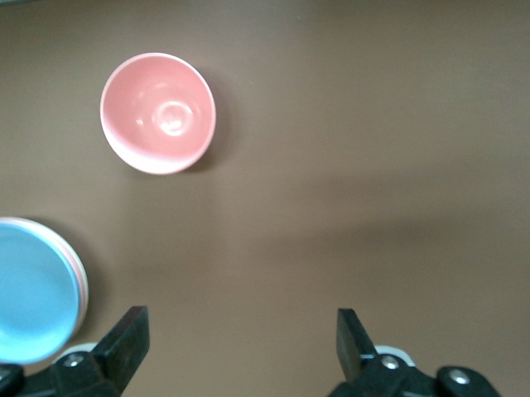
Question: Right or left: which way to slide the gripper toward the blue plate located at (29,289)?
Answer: left

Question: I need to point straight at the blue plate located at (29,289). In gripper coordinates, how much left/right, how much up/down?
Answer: 32.7 cm to the left; 10.3 cm down

